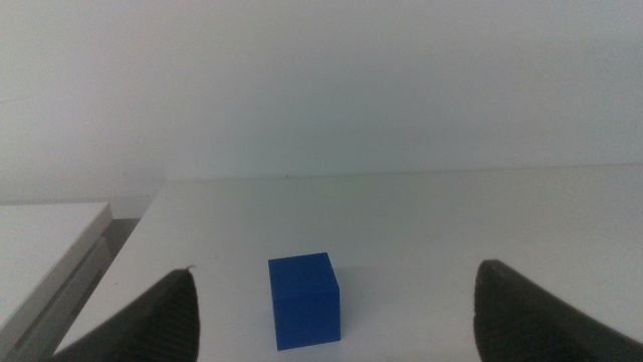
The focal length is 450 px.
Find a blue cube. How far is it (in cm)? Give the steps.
Position in the image: (303, 301)
Opposite edges: (272, 304), (339, 297)
Span in pixels = √((339 - 272)² + (304 - 297)²) = 67 px
Physical span ≈ 4.9 cm
Depth = focal length · physical span / span in pixels = 450 · 4.9 / 67 = 32.9 cm
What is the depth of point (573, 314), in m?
0.088
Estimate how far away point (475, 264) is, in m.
0.443
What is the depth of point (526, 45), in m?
0.566
